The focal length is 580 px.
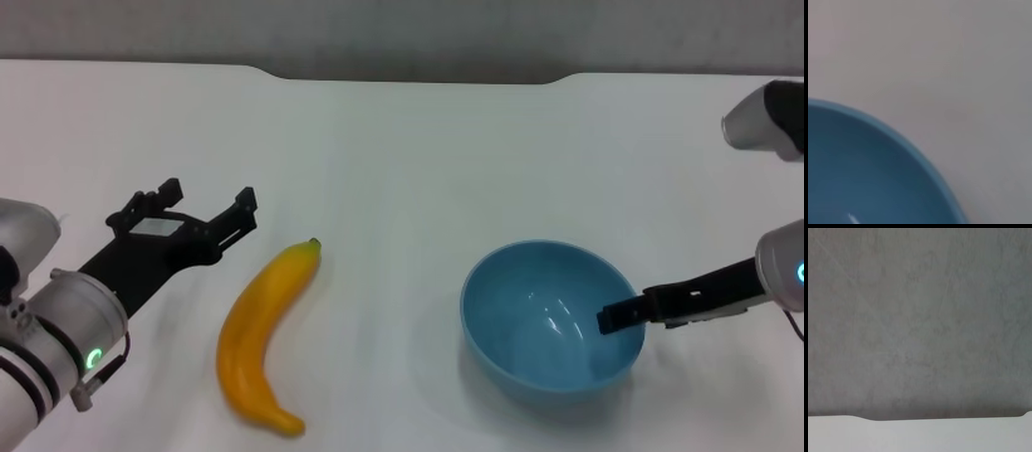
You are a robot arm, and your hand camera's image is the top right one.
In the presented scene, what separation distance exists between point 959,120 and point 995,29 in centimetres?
5.3

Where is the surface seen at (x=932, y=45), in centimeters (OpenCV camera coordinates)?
(0.7, -3.4, 29.9)

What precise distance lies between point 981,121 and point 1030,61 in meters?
0.04

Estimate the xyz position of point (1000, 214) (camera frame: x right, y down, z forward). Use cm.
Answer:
(3.5, 4.5, 26.3)

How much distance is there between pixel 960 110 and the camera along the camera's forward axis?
0.28 m

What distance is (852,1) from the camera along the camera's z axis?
1.032ft

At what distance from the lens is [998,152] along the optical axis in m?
0.27

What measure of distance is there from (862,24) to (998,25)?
71mm

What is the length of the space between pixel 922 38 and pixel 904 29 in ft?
0.04

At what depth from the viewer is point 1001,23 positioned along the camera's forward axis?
300 millimetres

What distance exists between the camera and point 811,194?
0.798 feet

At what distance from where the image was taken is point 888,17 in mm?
308

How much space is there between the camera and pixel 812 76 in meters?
0.30

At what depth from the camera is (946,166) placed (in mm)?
274

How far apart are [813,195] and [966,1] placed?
133mm

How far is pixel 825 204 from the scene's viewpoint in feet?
0.81

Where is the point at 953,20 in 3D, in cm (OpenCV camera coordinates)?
(1.8, -4.8, 30.3)
